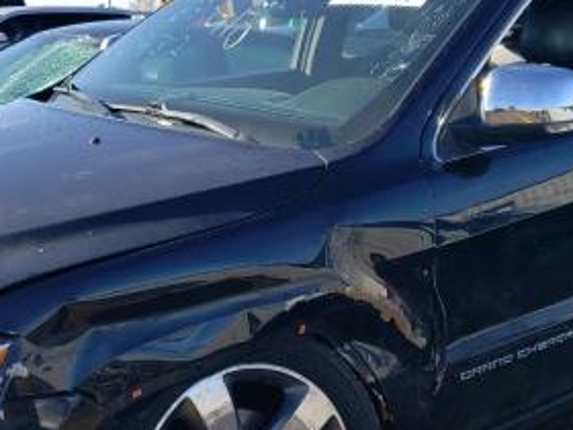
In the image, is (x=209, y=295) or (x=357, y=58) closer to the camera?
(x=209, y=295)

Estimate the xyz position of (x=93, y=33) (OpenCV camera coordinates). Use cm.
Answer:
(-136, -127, 714)

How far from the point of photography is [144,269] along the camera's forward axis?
220 centimetres

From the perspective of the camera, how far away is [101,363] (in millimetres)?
2094

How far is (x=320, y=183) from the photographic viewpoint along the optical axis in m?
2.57

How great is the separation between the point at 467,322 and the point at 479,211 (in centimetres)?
31

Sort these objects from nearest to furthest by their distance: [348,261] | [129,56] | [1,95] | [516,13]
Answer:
1. [348,261]
2. [516,13]
3. [129,56]
4. [1,95]

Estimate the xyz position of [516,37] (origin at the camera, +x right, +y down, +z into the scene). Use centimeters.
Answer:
(75, -57, 333)

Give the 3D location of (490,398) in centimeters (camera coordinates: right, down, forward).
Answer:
(60, 54, 295)

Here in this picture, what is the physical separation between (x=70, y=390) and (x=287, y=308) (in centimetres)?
58

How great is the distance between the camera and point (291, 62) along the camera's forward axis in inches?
131

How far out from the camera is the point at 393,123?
275 centimetres

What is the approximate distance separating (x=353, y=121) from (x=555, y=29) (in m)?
1.10

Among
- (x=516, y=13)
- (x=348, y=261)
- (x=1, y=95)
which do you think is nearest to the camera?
(x=348, y=261)

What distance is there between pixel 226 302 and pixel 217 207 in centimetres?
24

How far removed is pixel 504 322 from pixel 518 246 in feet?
0.74

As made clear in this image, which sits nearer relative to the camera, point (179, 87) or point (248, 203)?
point (248, 203)

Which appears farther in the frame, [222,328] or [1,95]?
[1,95]

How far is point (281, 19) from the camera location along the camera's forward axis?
3550 mm

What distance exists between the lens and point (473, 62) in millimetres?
2909

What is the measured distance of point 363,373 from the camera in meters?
2.58

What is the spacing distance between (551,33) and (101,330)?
82.9 inches

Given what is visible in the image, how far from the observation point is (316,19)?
136 inches
